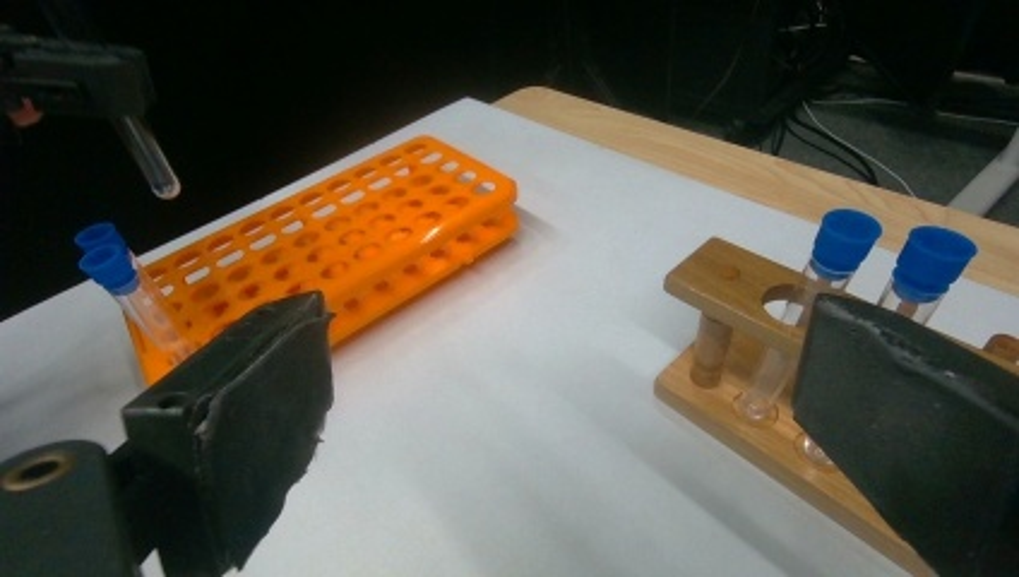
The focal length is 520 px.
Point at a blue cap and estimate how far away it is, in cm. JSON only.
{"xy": [938, 251], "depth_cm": 14.9}
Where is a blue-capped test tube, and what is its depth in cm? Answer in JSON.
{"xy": [851, 229], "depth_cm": 16.1}
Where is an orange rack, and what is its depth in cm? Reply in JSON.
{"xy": [397, 222], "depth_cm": 34.0}
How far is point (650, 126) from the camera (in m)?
0.526
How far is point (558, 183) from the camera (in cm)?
43.4
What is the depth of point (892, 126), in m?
1.573
